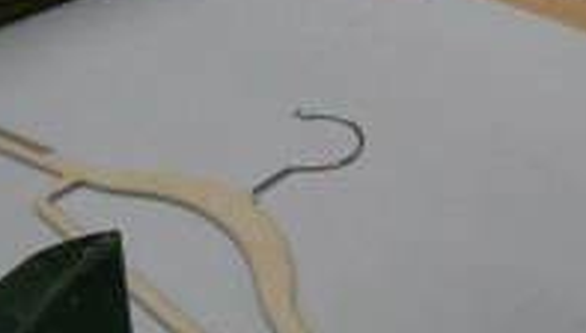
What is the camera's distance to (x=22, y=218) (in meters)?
0.317

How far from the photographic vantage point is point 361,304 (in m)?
0.263

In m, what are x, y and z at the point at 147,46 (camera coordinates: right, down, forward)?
(-0.093, -0.077, 0.438)

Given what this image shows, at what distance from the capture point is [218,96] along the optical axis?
1.271 ft

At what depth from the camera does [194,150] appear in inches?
13.80

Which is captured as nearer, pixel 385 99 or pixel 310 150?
pixel 310 150

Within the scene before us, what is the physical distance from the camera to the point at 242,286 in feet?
0.902

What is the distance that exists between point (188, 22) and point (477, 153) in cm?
22.7

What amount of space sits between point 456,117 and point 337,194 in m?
0.092

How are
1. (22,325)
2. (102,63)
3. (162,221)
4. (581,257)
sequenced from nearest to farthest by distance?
(22,325)
(581,257)
(162,221)
(102,63)

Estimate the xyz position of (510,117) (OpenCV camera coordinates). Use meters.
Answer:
(0.122, -0.028, 0.356)

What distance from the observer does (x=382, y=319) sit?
0.256 m

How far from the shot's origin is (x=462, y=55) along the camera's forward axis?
1.347 ft

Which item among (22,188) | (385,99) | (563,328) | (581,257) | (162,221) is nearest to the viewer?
(563,328)

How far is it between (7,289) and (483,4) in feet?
1.435

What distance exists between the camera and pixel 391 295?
265 mm

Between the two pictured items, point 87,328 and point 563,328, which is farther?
point 563,328

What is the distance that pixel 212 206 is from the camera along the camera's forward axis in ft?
1.027

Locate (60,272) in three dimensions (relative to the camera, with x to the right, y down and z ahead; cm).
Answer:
(-2.8, 1.3, 8.2)

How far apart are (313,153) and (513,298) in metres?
0.131

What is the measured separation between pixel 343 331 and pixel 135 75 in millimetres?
229

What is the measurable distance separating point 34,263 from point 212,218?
0.729 ft

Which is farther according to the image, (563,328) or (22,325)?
(563,328)
